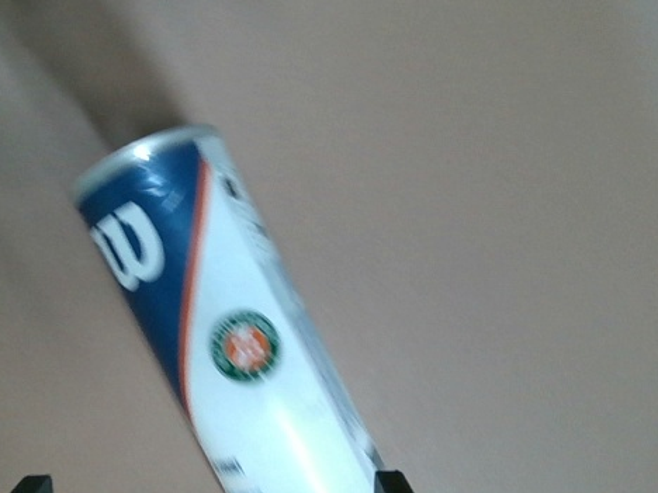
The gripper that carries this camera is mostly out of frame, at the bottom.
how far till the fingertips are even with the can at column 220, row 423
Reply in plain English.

Projected onto the approach axis, the distance from the fingertips to the can at column 220, row 423 comes to 60 mm.

